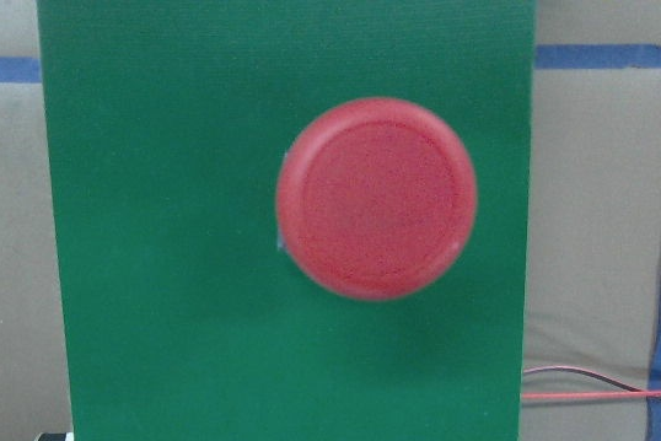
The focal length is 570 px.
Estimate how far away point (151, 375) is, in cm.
18.8
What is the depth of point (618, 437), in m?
0.272
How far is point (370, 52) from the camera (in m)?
0.174
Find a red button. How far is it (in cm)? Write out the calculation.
Position in the image: (375, 193)
Edge pixels: (376, 98), (376, 300)
Size in pixels = 300 - 98 = 202 px
True size ~ 6.0 cm
Depth = focal length * true size / size in pixels = 570 * 6.0 / 202 = 16.9 cm
